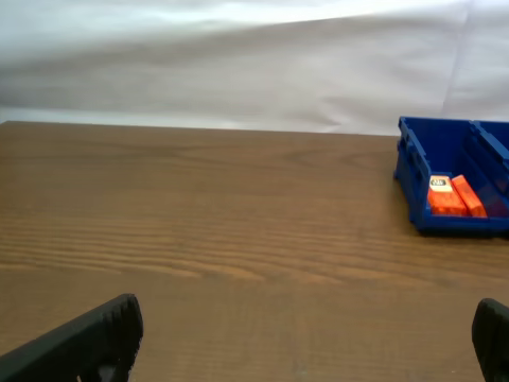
What's the along-axis gap between the gripper tips and the tray @ [416, 183]?
Options: 7.3 cm | 14.3 cm | 28.1 cm
28.1 cm

how far sideways is the tray @ [416, 183] from the tool tip
Options: left 11.0 cm | right 11.0 cm
right 11.0 cm

